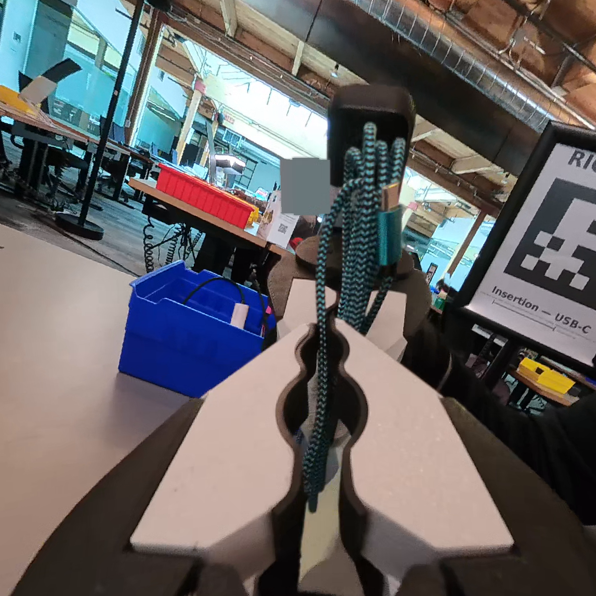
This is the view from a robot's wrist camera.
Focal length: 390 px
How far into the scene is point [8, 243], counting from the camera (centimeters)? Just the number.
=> 67.7
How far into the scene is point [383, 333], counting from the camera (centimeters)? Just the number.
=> 18.4
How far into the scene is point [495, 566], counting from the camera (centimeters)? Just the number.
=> 5.2
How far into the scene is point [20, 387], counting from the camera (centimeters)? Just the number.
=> 34.9
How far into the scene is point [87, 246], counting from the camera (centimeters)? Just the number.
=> 341.9
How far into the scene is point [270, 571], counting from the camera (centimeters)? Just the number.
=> 24.7
